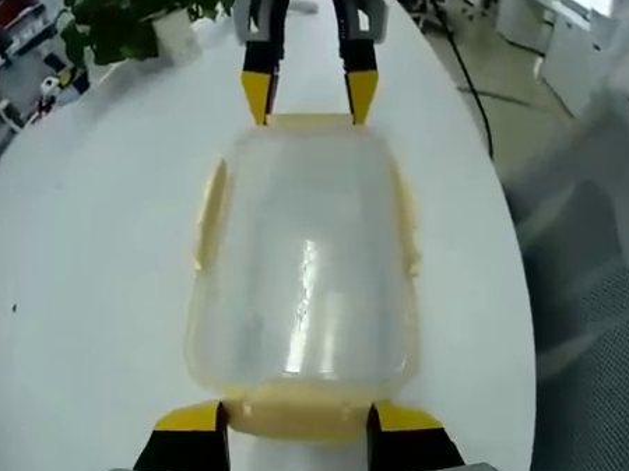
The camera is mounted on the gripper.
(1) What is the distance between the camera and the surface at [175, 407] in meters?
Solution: 0.183 m
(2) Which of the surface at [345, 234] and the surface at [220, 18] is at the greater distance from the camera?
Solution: the surface at [220, 18]
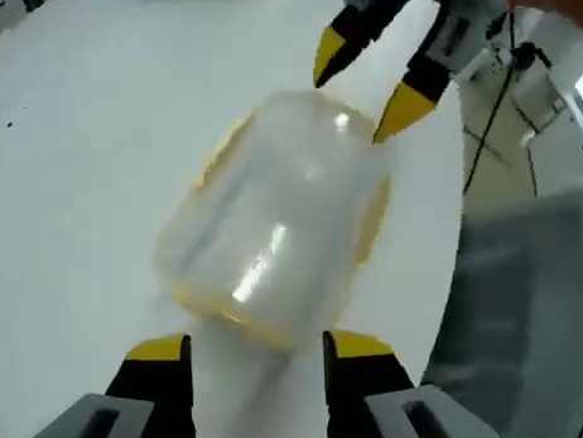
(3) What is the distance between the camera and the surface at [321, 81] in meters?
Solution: 0.179 m
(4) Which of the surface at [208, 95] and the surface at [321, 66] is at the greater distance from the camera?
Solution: the surface at [208, 95]
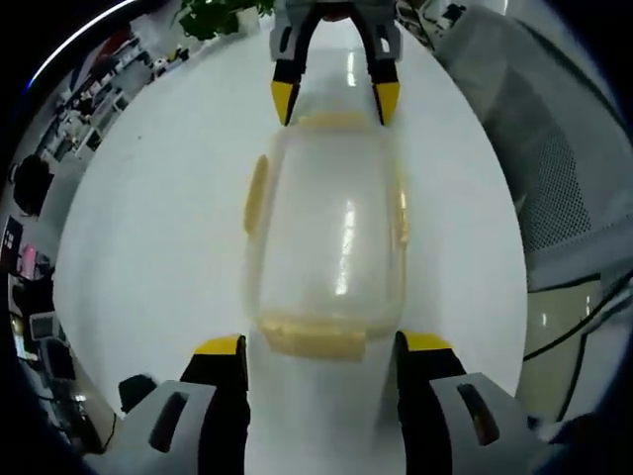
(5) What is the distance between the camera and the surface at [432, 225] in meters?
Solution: 0.144 m
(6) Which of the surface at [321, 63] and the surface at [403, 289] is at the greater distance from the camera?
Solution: the surface at [321, 63]
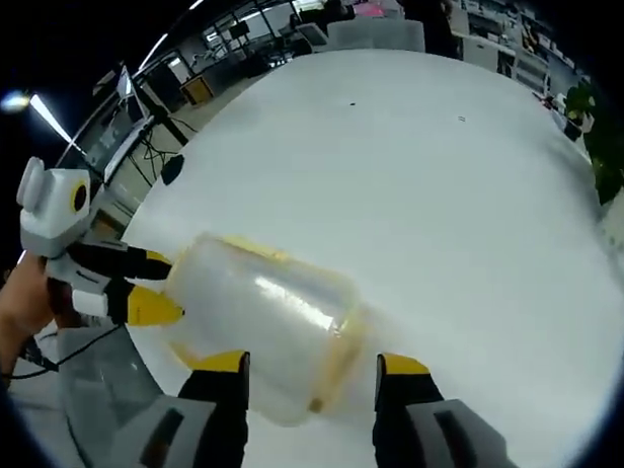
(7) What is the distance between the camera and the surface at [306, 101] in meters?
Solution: 0.421 m
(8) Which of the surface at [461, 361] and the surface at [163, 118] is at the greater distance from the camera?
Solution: the surface at [163, 118]
